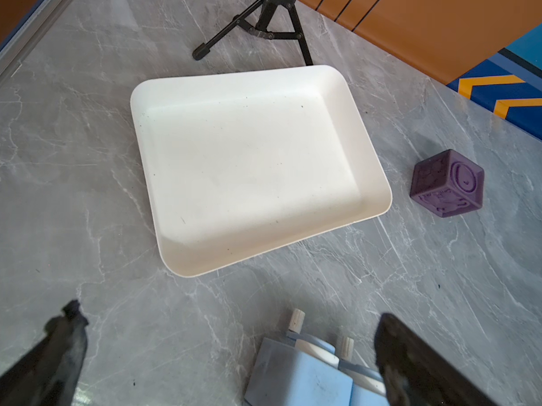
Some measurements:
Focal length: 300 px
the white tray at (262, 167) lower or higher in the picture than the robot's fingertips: higher
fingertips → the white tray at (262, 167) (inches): 11
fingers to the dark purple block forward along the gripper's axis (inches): 10
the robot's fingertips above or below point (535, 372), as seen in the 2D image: above
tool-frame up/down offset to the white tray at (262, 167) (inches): down 3
